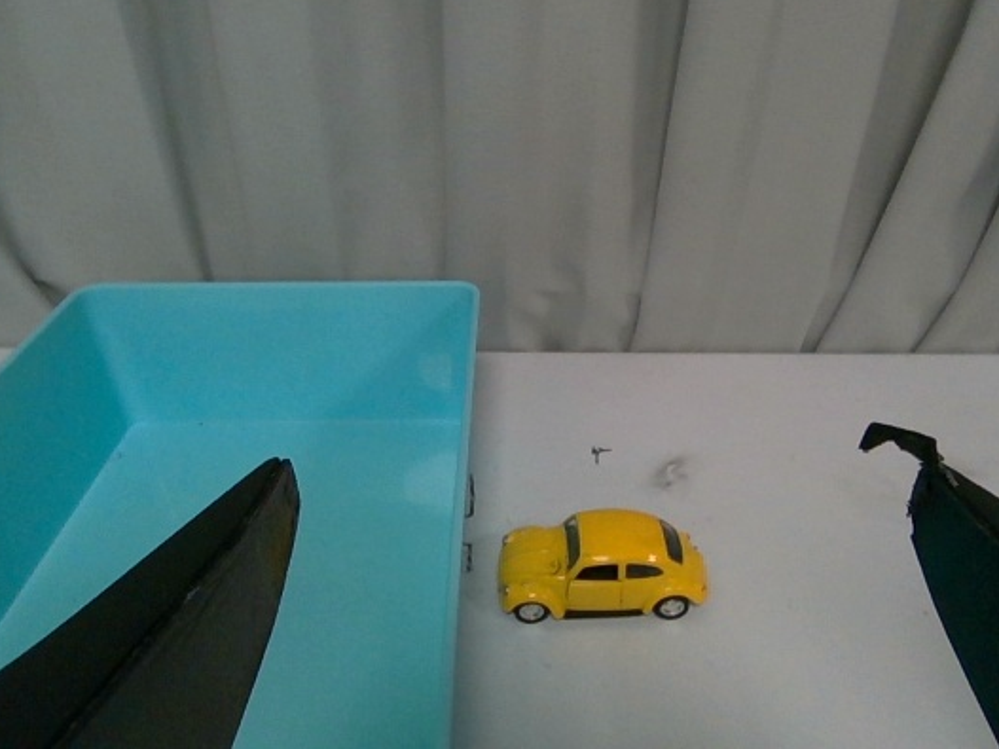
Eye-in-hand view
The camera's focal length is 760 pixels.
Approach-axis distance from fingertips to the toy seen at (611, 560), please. Around 17.6 cm forward.
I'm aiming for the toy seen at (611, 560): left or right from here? Confirmed: right.
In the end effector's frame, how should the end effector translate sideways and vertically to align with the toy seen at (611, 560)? Move 3.5 cm right and 21.9 cm down.
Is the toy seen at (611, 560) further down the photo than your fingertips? Yes.
